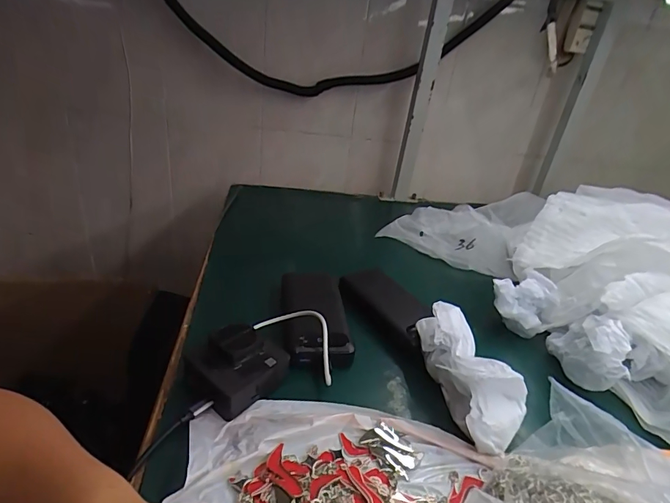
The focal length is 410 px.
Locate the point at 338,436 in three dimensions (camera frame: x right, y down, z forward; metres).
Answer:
(0.003, 0.166, 0.372)

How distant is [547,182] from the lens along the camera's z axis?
94.3 centimetres

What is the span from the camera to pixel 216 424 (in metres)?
0.369

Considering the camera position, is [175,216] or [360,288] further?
[175,216]

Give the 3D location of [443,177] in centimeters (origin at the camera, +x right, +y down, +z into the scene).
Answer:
(25.5, -17.3, 97.1)

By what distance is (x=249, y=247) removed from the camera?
93.6 centimetres

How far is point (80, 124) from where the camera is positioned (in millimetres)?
893

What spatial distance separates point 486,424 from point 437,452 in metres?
0.051

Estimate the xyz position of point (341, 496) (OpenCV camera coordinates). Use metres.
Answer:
(0.005, 0.190, 0.323)

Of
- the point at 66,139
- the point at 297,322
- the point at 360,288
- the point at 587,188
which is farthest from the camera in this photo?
the point at 66,139

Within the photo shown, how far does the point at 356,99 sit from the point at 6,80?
72.0 cm

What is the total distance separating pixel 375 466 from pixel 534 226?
0.423 metres

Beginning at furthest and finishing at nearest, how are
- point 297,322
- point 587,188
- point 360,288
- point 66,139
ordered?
point 66,139 > point 587,188 > point 360,288 > point 297,322

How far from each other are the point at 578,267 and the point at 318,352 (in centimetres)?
35.3

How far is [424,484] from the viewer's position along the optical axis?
34.3 cm

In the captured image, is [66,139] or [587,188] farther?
[66,139]

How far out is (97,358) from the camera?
0.792 metres

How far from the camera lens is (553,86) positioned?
35.12 inches

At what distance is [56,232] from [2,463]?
95.4 cm

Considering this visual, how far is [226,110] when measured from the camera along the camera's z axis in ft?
2.973

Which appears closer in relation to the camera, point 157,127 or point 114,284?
point 114,284

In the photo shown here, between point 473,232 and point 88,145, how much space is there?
0.833m

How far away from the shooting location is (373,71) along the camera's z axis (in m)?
0.925
